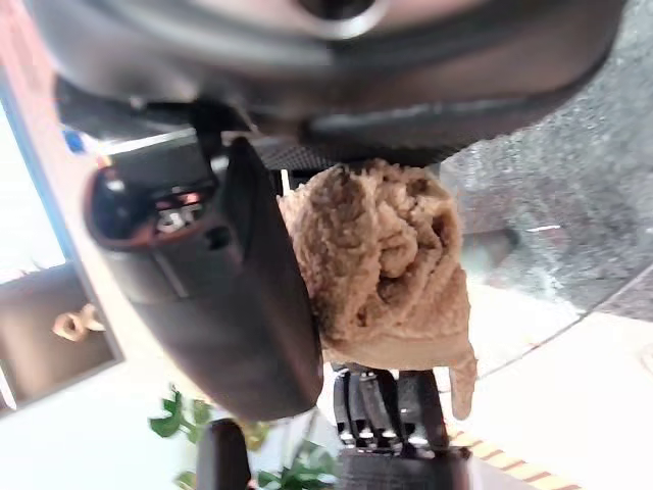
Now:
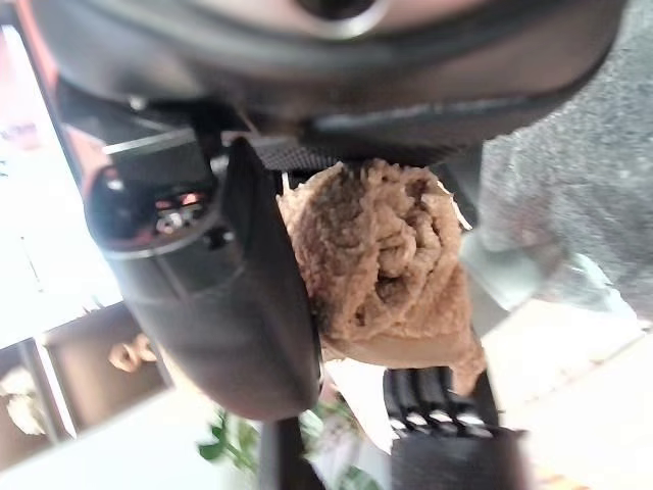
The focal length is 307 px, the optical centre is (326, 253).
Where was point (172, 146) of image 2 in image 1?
on the gripper
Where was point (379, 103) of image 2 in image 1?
on the gripper
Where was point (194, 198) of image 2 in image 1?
on the gripper
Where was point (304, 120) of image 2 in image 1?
on the gripper
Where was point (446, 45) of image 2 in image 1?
on the gripper
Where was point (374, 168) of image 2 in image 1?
moved
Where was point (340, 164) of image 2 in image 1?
on the gripper
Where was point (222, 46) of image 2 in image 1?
on the gripper
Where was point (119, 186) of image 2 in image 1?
on the gripper
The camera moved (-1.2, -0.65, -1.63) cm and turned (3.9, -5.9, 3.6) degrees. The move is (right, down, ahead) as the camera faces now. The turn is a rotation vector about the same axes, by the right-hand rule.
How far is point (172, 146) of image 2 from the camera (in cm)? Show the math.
Match in image 1: it moves with the camera, so can't triangulate
Depth ~ 4.8 cm
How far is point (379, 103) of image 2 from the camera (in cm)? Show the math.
Match in image 1: it moves with the camera, so can't triangulate
Depth ~ 4.9 cm
